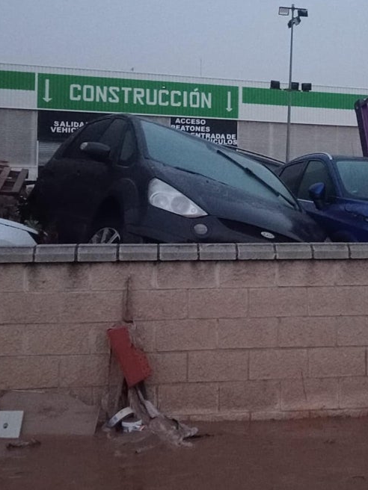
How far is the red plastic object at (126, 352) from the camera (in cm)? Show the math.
Edge pixels: (115, 325), (141, 383)
Real size ≈ 39.1 cm
Size in the image = sqrt((141 - 115)^2 + (383 - 325)^2) = 64 px
Focal length ≈ 860 px
Depth = focal length * real size / size in the image = 860 * 39.1 / 64 = 525.4 cm
